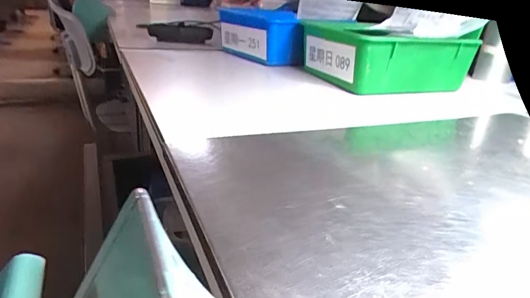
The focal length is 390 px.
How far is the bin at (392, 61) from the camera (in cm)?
50.8
